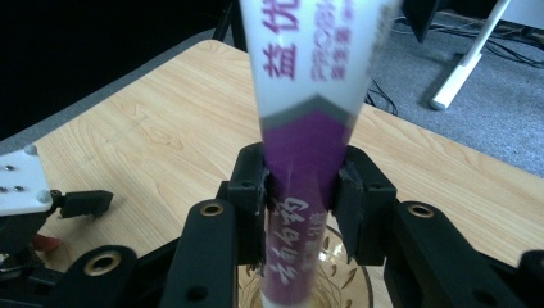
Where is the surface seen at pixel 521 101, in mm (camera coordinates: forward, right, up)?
(1195, 1079, 223)

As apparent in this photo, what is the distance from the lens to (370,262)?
0.262 feet

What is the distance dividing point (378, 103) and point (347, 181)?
1.258 metres

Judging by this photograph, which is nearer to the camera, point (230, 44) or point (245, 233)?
point (245, 233)

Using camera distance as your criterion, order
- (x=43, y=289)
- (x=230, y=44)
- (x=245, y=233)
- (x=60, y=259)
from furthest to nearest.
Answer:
(x=230, y=44)
(x=60, y=259)
(x=43, y=289)
(x=245, y=233)

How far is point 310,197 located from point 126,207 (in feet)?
0.865

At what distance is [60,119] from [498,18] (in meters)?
1.877

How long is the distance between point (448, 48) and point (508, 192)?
150.3cm

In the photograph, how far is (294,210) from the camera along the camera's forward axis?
0.293 feet

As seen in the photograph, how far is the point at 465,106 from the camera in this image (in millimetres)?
1196

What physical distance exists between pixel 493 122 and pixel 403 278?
1.382 meters

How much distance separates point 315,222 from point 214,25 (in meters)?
1.455

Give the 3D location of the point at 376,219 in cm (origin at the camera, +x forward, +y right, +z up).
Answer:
(7.5, 2.8, -1.8)

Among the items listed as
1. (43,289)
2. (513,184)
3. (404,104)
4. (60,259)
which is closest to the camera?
(43,289)

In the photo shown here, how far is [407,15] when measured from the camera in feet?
4.628

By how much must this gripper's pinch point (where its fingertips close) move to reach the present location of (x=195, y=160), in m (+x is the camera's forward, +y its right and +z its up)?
(0.210, -0.096, -0.002)

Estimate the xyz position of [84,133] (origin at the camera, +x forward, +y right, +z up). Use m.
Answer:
(0.359, -0.243, 0.027)

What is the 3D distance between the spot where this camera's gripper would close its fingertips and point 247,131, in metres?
0.239

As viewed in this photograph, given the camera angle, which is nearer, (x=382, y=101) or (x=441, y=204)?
(x=441, y=204)

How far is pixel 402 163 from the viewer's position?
12.07 inches

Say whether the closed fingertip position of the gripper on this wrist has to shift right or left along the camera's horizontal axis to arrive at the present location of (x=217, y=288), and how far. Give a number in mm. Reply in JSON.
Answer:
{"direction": "left", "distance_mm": 18}

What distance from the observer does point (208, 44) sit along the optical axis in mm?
477

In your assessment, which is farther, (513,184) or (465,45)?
(465,45)

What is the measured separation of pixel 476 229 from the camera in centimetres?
25.8

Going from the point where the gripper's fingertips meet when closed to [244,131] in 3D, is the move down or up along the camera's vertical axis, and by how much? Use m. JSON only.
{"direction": "up", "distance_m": 0.034}

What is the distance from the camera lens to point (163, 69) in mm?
436

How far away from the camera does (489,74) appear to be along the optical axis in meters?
1.317
